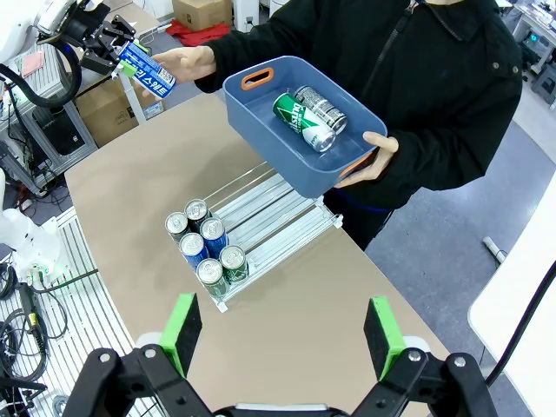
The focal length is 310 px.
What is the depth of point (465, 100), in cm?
52.3
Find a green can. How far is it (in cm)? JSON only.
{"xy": [304, 122], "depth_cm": 56.6}
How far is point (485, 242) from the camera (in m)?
1.781
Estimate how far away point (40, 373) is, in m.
0.688
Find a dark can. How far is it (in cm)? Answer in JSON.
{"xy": [232, 256], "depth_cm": 61.9}
